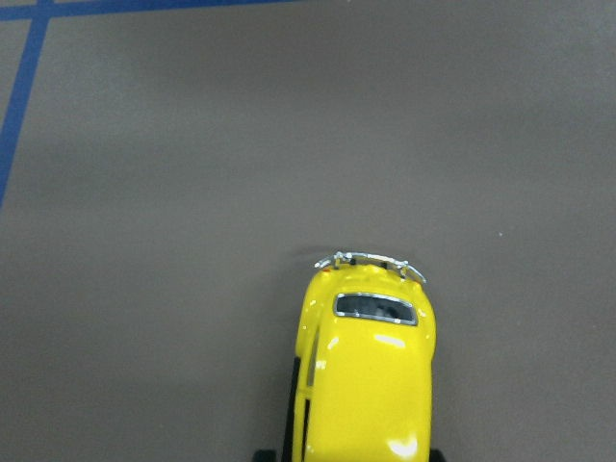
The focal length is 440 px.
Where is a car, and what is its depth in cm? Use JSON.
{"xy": [360, 399], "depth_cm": 13.9}
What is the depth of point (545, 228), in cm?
19.5
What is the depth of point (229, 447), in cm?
17.6
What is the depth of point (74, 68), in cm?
25.3
